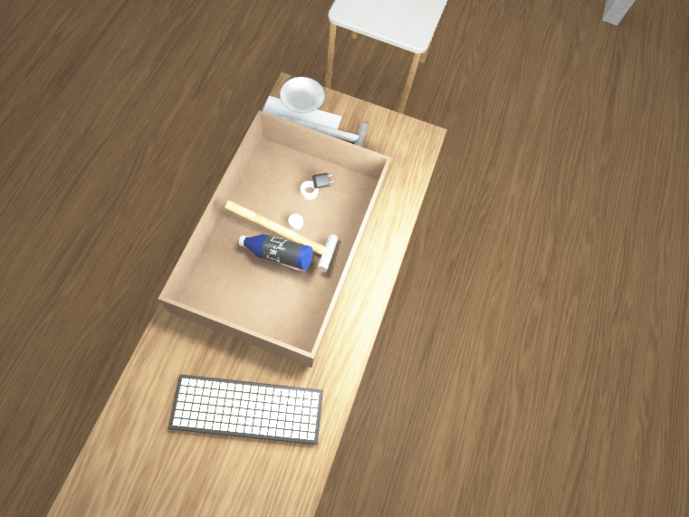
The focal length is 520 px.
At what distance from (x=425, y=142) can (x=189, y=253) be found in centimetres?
79.4

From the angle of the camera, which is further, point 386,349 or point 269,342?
point 386,349

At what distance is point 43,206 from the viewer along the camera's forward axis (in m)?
2.23

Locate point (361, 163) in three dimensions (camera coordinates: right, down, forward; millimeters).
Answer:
(49, -276, 1520)

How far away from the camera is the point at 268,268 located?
56.36 inches

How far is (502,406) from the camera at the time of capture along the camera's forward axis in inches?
82.16

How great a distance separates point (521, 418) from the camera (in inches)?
81.74

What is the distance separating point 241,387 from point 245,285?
26.9 centimetres

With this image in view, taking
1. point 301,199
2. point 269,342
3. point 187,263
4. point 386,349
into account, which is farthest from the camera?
point 386,349

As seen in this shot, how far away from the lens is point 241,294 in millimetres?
1397

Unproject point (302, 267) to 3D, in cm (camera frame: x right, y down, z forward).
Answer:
(-10.4, 2.2, 130.6)

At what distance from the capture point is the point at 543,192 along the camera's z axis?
247.9 centimetres

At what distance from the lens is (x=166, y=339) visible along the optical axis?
1339mm

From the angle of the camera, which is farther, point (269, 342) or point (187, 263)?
point (187, 263)

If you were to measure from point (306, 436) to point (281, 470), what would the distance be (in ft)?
0.32

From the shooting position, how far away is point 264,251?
1324 millimetres

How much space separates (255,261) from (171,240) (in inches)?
36.84

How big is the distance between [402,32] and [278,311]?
1.39 metres

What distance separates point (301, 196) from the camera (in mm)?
1522

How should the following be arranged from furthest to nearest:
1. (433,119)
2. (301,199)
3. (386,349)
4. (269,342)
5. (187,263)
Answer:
(433,119)
(386,349)
(301,199)
(187,263)
(269,342)

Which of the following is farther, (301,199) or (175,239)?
(175,239)

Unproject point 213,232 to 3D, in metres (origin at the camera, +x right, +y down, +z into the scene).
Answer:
(-0.364, -0.073, 1.447)

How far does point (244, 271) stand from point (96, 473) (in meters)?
0.59
